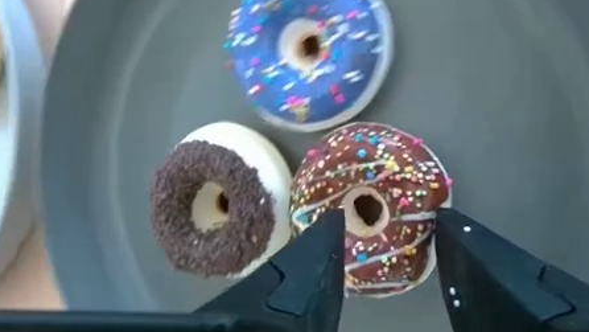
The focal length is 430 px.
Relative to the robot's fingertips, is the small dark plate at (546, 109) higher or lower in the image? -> In the image, the small dark plate at (546, 109) appears higher than the robot's fingertips.
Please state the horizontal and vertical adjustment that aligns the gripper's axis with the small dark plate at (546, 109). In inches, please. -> In the gripper's own frame, pointing the fingers straight at the small dark plate at (546, 109) calls for a shift of 2.1 in to the right and 0.9 in up.
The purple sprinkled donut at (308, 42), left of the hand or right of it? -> It's left for the purple sprinkled donut at (308, 42).
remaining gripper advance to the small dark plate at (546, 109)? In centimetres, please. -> 3.0 cm forward.
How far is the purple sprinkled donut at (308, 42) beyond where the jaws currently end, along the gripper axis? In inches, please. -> The purple sprinkled donut at (308, 42) is 1.4 in ahead.
